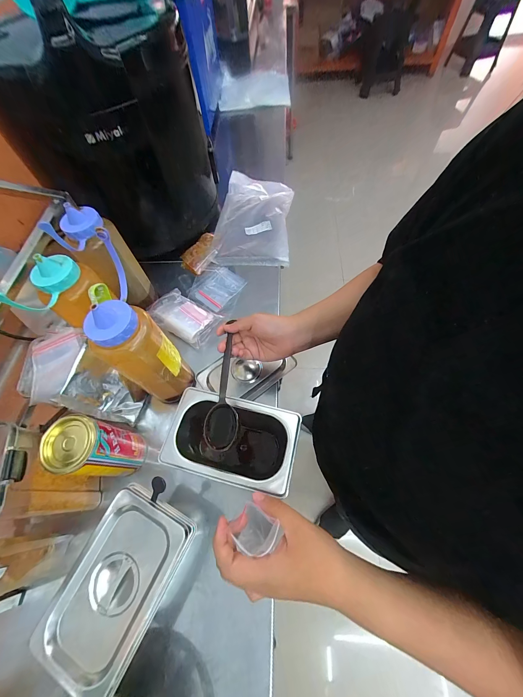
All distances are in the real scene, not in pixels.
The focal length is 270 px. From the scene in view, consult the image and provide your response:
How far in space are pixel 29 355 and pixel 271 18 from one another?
1.974 m

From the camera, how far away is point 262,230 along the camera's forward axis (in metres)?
0.656

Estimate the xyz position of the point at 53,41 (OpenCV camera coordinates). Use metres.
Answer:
(-0.257, -0.379, 0.334)

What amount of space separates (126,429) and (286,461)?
279mm

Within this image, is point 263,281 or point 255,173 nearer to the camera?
point 263,281

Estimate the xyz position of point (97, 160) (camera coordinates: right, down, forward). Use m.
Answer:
(-0.303, -0.346, 0.499)

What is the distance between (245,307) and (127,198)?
1.156 feet

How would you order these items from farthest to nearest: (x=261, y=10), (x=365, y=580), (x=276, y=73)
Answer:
(x=261, y=10), (x=276, y=73), (x=365, y=580)

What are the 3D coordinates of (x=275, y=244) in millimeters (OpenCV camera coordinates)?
(33, -247, 643)

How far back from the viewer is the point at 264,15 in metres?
1.263

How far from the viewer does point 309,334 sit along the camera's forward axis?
0.403 m

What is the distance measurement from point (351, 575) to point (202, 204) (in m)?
0.774

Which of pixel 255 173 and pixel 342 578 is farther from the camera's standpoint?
pixel 255 173

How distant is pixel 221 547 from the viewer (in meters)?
0.244

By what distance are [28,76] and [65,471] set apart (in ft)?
1.761

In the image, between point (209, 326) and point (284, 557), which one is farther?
point (209, 326)

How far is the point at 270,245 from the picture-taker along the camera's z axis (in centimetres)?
63.9

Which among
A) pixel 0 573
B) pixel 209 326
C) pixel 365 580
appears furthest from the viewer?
pixel 209 326

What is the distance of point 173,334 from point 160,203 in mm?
330

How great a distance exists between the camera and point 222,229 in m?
0.671

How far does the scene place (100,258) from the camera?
0.455 m

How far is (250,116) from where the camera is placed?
1.056 meters

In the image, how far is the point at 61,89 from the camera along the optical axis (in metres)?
0.392
